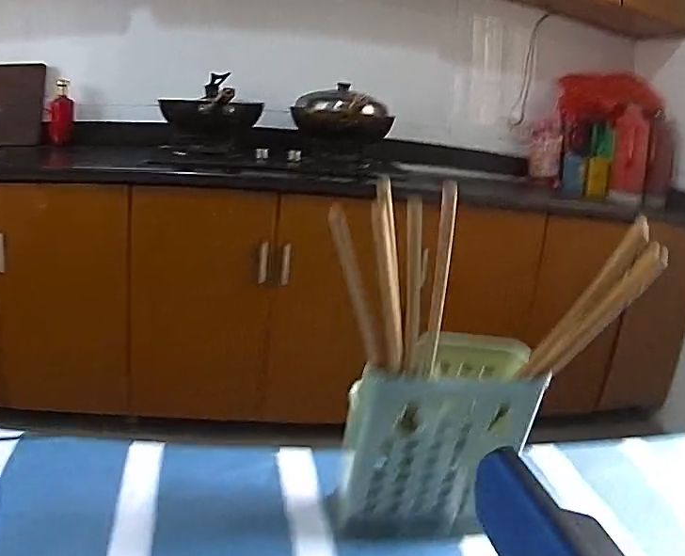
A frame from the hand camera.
Q: How far is point (58, 405) from where the picture was taken? [m] Tell me briefly.
A: That's 1.48 meters.
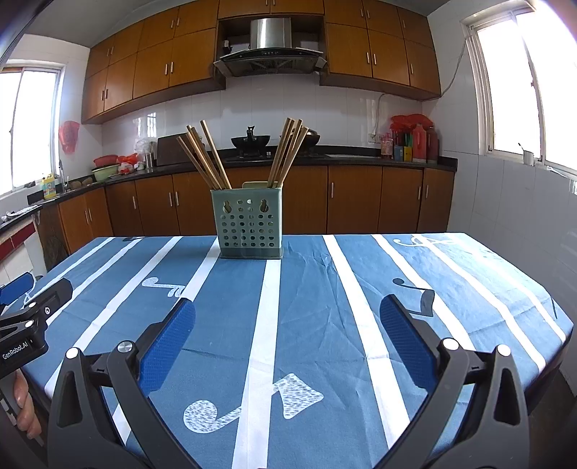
Q: How far is point (186, 172) from where the picture was taken? [m] Tell me briefly.
A: That's 1.44 meters.
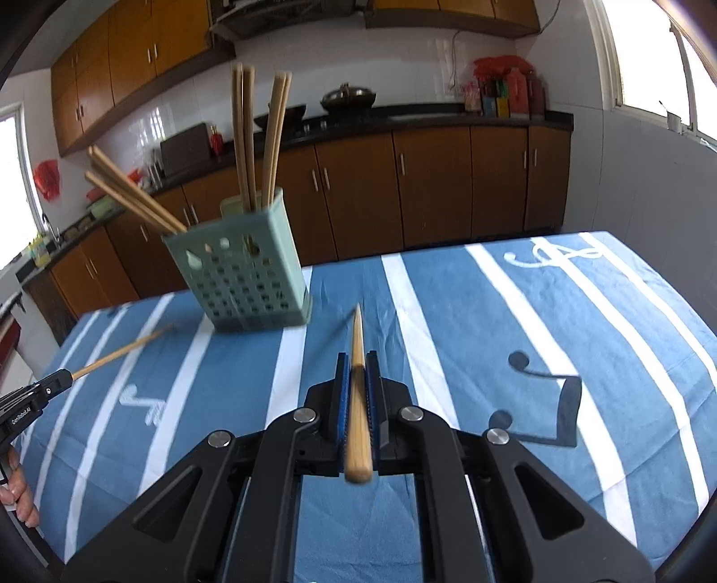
Q: How far is point (537, 209) from where the picture was taken? [m] Tell me briefly.
A: That's 1.41 meters.
